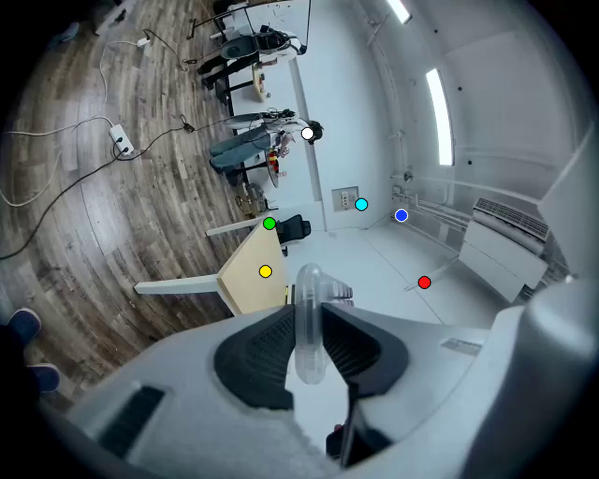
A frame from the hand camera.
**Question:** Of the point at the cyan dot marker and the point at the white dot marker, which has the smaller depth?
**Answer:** the point at the white dot marker

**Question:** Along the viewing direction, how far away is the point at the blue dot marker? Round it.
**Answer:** 2.5 meters

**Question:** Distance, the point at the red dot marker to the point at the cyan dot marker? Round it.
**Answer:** 1.9 meters

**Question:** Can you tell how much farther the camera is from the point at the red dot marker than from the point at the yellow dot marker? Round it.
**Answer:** 0.4 meters

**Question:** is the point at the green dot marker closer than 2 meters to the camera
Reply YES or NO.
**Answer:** YES

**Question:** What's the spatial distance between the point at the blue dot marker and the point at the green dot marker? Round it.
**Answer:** 2.7 meters

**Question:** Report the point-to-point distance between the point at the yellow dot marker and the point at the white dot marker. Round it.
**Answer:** 1.6 meters

